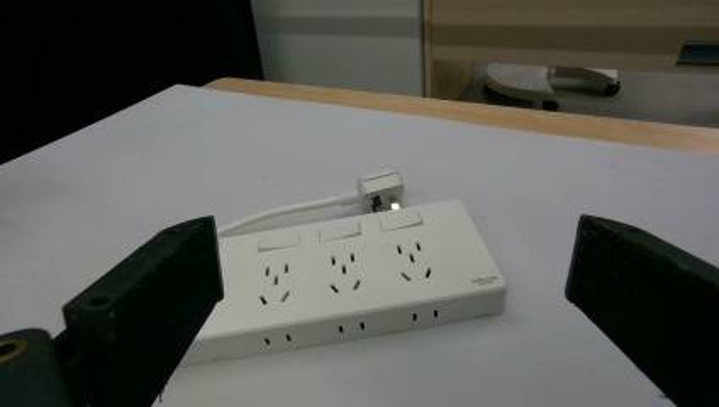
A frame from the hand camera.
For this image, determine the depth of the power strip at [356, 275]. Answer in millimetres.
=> 228
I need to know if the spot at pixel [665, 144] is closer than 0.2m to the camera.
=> No.
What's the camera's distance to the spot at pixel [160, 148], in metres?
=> 0.465
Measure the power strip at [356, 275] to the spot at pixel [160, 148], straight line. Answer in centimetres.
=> 36.3
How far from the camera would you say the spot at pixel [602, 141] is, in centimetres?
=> 35.4
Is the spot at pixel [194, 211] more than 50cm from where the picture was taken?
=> No.
